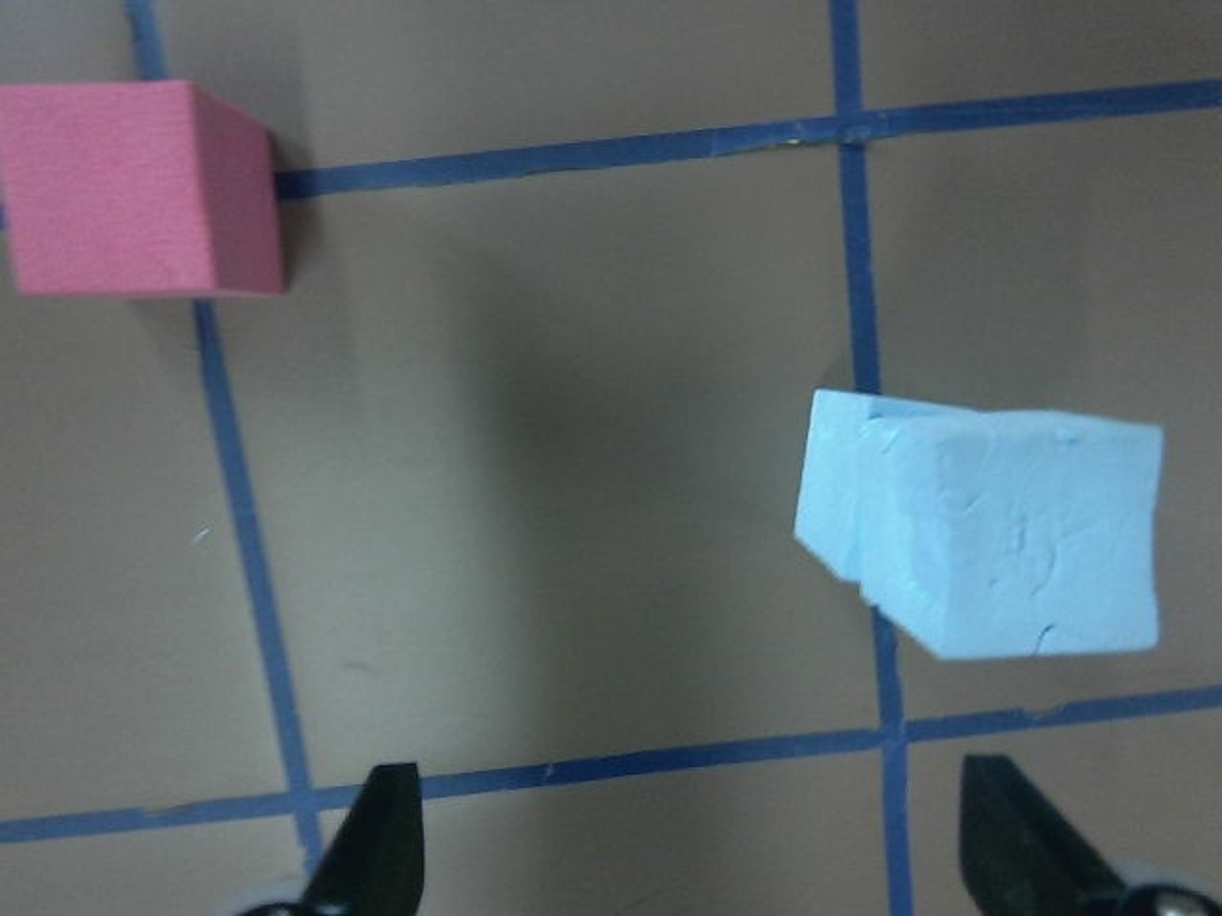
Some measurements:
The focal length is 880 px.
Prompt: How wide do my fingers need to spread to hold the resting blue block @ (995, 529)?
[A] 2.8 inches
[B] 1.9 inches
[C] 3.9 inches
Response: A

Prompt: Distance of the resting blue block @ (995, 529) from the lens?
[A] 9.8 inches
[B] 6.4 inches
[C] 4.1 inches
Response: A

